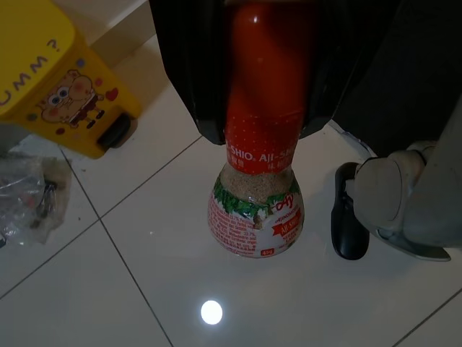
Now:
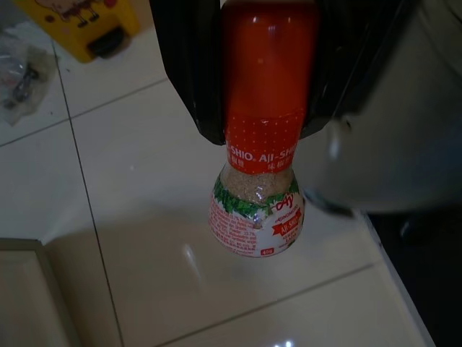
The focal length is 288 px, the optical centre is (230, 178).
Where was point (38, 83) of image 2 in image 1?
[58, 192]
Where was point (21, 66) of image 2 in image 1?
[38, 183]
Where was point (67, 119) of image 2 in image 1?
[97, 220]
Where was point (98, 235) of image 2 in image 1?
[168, 334]
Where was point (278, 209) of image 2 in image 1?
moved
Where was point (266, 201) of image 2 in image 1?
moved
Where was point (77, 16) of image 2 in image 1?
[85, 119]
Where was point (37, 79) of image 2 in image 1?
[56, 189]
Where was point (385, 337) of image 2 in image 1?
out of view
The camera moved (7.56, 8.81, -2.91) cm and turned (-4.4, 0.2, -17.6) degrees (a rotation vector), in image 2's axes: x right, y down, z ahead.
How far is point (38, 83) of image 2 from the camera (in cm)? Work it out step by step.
Match in image 1: (58, 192)
Lens distortion: small
Corrected for the turn = (58, 192) rotated by (4.4, -0.2, 17.6) degrees = (63, 117)
Shift in y = 117 - 83 = 34 px
Pixels from centre = 117 - 178 = -61 px
Depth = (focal length * move down - pixels from centre * move ahead) / shift = (288 * 8.81 - (-61) * (-2.91)) / 34 = (2537.28 - 177.51) / 34 = 2359.77 / 34 = 69.4 cm
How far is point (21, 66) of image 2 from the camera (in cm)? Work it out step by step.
Match in image 1: (38, 183)
Lens distortion: small
Corrected for the turn = (38, 183) rotated by (4.4, -0.2, 17.6) degrees = (46, 102)
Shift in y = 102 - 66 = 36 px
Pixels from centre = 102 - 178 = -76 px
Depth = (focal length * move down - pixels from centre * move ahead) / shift = (288 * 8.81 - (-76) * (-2.91)) / 36 = (2537.28 - 221.16) / 36 = 2316.12 / 36 = 64.3 cm
